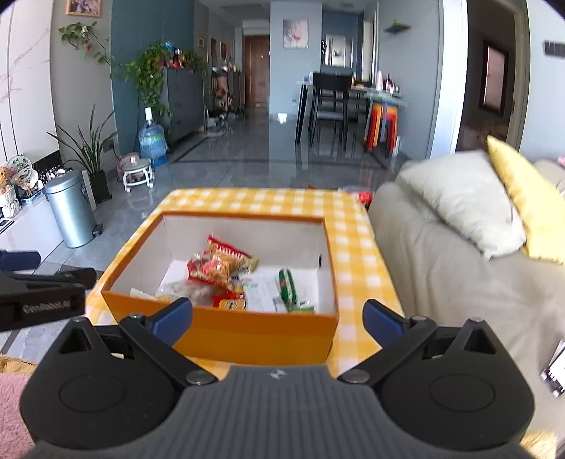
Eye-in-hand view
Input: Could you estimate how far the surface at (285, 69) is from the camera? I need it in m. No need to be exact. Just the number.
Output: 4.1
Input: Depth of the surface at (256, 93) from the viewer? I need it in m. No need to be exact. Just the number.
Output: 5.1
Input: Distance of the surface at (239, 170) from the lens? I need it in m. No need to be exact. Just the number.
Output: 2.2
Input: In three-dimensional space, how far apart are the surface at (85, 165) and the surface at (268, 164)? I need it in m. No need to be exact. Just the number.
Output: 1.6
Input: I need to know: is the surface at (85, 165) nearer the camera than the surface at (308, 161) is? Answer yes or no.
Output: yes
Input: i need the depth for the surface at (307, 166)
I need it in m. No need to be exact. Just the number.
Output: 2.3
